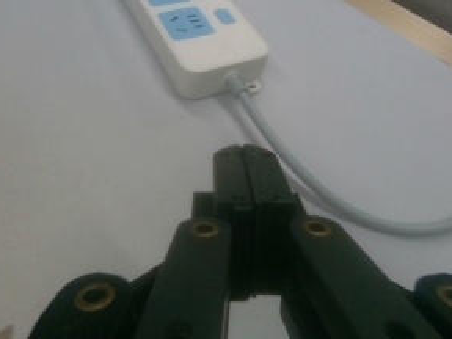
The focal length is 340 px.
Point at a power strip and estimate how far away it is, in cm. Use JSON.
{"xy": [207, 44], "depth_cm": 24.3}
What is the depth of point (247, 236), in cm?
8.3
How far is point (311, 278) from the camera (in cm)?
6.2
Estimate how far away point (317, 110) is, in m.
0.26
